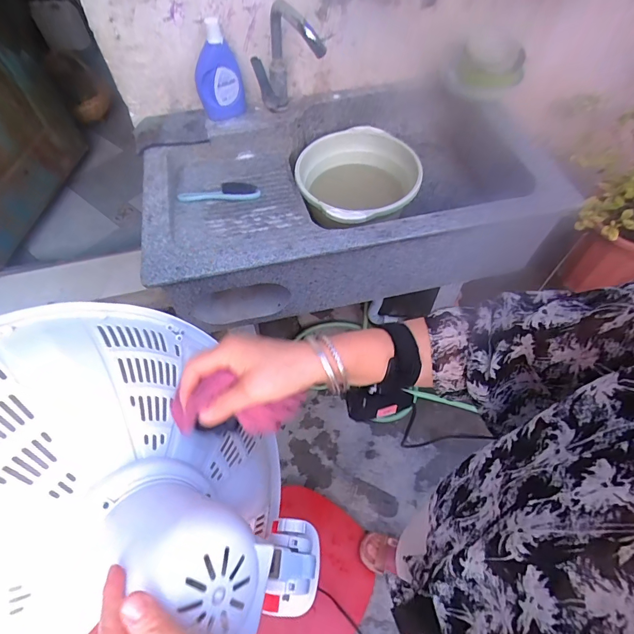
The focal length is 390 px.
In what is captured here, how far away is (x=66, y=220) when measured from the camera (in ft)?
5.63

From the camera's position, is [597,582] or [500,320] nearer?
[597,582]

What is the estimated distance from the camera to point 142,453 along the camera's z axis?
378 mm

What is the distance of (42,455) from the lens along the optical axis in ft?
1.10

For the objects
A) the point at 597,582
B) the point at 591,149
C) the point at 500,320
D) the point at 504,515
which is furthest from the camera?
the point at 591,149

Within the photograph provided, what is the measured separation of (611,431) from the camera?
24.5 cm

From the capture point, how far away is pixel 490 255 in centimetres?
89.9

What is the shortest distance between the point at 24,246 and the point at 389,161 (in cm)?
153.5

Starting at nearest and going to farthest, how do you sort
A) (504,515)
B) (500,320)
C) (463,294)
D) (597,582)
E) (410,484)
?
1. (597,582)
2. (504,515)
3. (500,320)
4. (410,484)
5. (463,294)

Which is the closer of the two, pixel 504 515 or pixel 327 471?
pixel 504 515

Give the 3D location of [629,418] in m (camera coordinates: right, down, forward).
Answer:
(0.191, 0.063, 0.239)

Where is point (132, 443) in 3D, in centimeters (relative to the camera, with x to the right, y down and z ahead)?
(-17.9, 12.3, 37.8)

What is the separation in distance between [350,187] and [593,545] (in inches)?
39.38

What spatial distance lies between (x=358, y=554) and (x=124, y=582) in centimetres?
101.3

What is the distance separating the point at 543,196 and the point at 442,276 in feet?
0.83

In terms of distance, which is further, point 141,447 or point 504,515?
point 141,447

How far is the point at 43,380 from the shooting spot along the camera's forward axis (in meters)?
0.37

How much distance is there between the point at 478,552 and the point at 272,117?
96.8 centimetres

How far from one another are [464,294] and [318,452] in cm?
74.1

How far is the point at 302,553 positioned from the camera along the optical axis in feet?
1.20

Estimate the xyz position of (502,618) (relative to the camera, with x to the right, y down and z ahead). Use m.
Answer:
(0.124, 0.202, 0.261)

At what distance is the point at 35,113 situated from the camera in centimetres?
159.5

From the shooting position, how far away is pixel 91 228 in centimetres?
168.8
